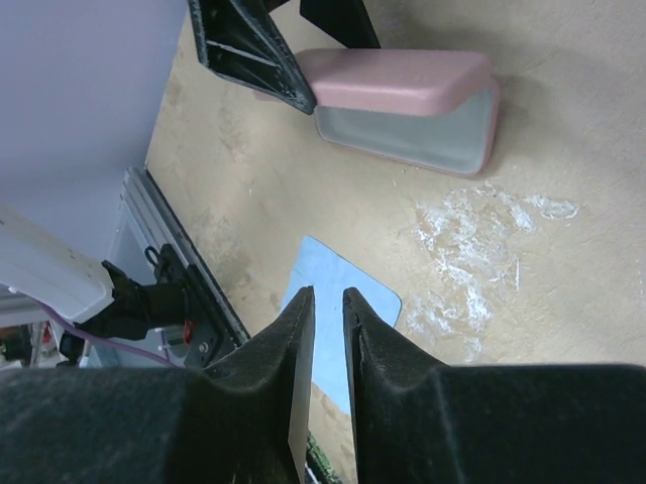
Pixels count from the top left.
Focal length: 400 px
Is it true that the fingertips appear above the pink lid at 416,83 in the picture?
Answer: no
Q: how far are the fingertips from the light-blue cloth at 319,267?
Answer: 25.5 cm
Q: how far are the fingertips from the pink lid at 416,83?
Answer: 12.8 cm
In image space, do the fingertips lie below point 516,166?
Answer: yes
